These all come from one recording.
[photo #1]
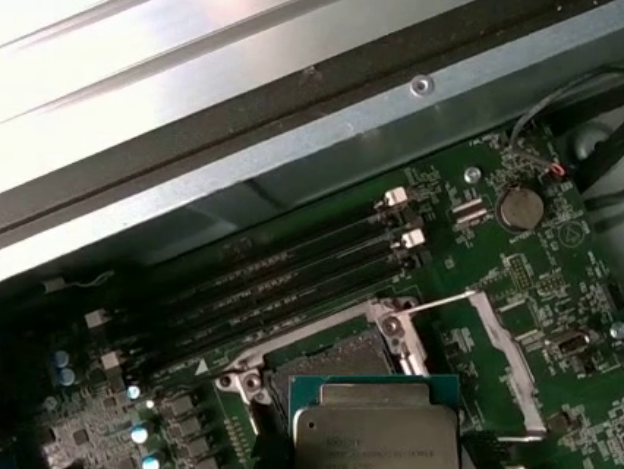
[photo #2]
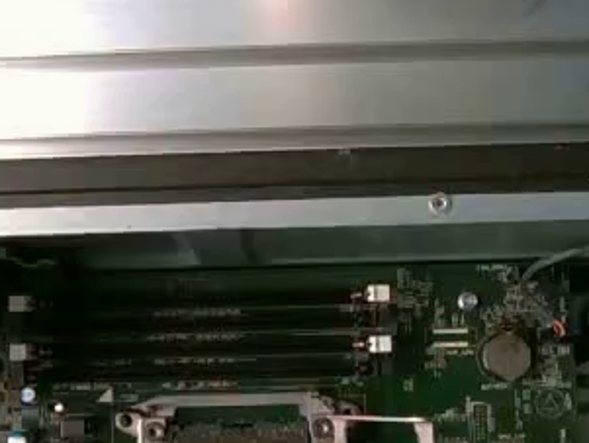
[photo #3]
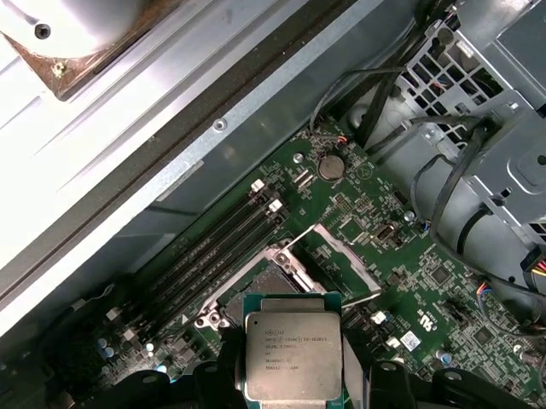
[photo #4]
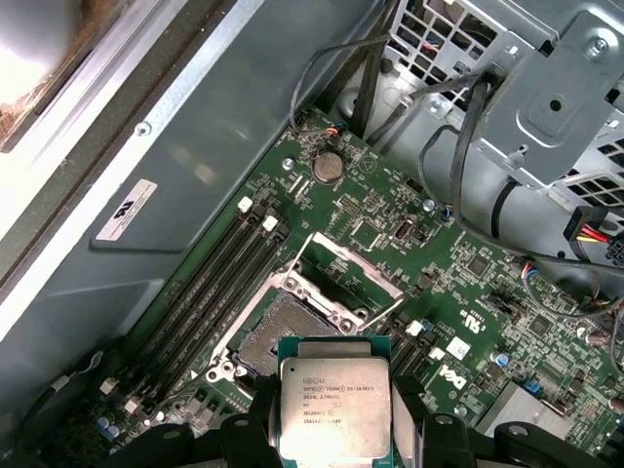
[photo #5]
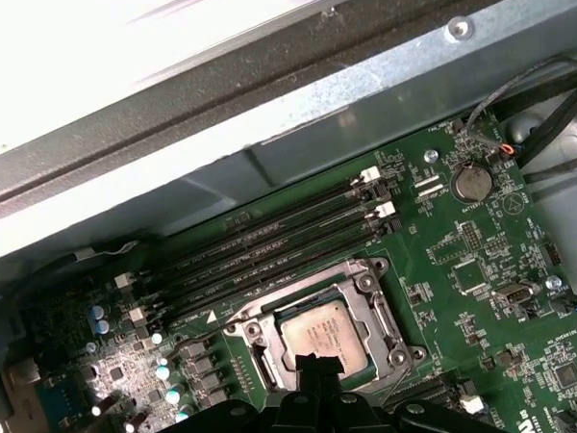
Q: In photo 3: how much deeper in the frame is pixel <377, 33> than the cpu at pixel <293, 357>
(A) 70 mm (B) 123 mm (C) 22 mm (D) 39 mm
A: (A)
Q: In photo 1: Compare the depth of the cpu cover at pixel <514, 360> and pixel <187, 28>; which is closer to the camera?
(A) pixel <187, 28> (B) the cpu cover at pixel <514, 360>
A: (B)
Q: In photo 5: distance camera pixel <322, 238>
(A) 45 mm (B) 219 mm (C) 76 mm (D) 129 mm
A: (B)
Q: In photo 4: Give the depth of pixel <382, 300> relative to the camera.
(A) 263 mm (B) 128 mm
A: (A)
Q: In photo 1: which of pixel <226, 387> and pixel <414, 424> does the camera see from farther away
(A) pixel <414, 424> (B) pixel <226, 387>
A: (B)
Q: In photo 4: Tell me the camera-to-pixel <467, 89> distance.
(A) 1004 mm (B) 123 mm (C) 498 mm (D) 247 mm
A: (D)
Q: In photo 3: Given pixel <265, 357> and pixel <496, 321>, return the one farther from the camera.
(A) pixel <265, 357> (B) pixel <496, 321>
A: (B)
